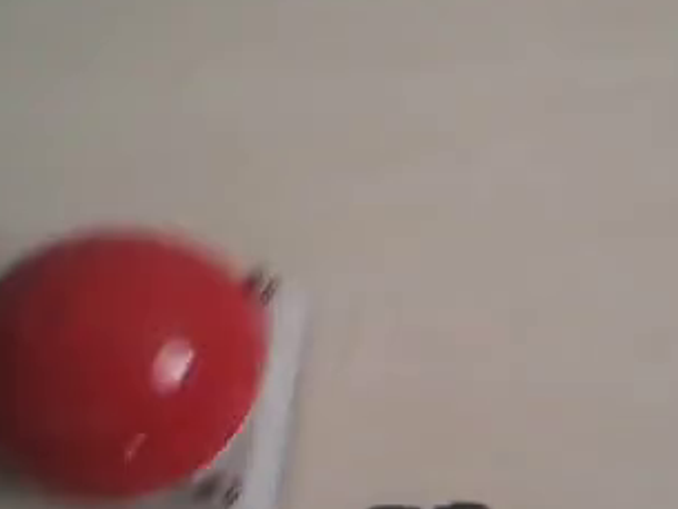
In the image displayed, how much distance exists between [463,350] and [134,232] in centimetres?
11.3

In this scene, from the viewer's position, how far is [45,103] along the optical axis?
0.474 m

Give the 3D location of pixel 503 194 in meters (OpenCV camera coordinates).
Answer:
(0.058, -0.021, 0.386)

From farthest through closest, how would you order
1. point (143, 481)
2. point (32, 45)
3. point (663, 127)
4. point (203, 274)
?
1. point (32, 45)
2. point (663, 127)
3. point (203, 274)
4. point (143, 481)

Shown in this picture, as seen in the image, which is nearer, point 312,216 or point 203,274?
point 203,274

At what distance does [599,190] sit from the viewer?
37.6 cm

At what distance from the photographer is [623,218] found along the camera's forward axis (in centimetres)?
36.8

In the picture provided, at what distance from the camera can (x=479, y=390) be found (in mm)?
347

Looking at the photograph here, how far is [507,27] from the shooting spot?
1.414 ft

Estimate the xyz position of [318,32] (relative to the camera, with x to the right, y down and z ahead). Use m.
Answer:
(-0.008, -0.092, 0.458)

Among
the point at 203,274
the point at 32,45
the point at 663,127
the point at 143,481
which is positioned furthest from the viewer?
the point at 32,45

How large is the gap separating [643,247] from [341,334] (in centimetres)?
10.6

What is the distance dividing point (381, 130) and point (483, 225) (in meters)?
0.063

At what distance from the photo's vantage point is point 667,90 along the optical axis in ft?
1.292

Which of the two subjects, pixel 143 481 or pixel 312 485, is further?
pixel 312 485

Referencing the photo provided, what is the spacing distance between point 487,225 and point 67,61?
21.1 cm

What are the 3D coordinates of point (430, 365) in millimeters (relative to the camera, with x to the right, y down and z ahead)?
(30, 36, 356)

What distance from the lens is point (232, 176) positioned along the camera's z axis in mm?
424

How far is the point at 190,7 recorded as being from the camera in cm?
48.6

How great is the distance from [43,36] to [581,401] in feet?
0.977

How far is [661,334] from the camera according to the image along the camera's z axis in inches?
13.40

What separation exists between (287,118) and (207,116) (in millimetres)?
34
